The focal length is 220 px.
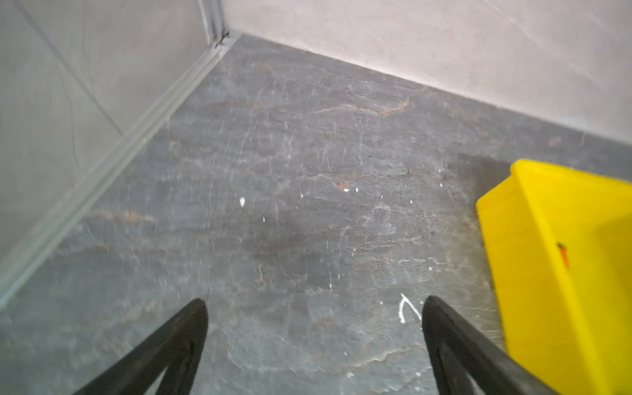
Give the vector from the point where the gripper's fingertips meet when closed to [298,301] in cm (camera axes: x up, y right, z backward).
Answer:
(-5.3, -1.6, -12.6)

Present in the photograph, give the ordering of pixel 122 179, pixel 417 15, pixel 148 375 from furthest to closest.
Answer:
pixel 417 15
pixel 122 179
pixel 148 375

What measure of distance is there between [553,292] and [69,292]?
16.68 inches

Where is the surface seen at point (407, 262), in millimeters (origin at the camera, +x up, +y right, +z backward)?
(-77, 105, -252)

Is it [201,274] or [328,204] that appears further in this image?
[328,204]

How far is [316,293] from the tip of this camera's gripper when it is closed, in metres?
0.140

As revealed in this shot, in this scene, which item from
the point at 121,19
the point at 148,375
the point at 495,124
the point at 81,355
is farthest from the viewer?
the point at 495,124

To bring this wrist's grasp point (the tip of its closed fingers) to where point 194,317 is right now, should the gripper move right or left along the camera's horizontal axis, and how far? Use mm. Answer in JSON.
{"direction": "left", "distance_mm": 47}

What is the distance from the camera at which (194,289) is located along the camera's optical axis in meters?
0.216

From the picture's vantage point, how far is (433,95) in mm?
428

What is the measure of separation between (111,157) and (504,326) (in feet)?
1.762

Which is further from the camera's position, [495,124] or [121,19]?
[495,124]

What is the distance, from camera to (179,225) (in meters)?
0.246

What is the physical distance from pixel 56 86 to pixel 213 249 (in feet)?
0.839

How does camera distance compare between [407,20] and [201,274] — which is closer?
[201,274]

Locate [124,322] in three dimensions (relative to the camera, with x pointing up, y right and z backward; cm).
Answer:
(-11.0, -17.0, -19.7)

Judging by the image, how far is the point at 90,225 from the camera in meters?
0.236

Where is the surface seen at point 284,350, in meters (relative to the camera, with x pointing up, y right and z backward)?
(-0.135, -0.027, -0.199)

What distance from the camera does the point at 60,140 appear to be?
0.271 meters

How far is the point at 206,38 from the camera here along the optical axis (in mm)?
459

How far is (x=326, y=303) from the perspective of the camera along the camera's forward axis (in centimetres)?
22.2

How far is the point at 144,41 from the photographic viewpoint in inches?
13.38

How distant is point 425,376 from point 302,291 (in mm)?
131

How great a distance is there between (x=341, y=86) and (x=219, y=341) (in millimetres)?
393

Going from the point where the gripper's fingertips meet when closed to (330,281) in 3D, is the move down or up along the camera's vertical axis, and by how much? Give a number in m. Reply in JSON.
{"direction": "down", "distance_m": 0.038}

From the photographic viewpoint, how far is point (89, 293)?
0.674 ft

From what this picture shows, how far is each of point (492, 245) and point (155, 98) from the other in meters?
0.542
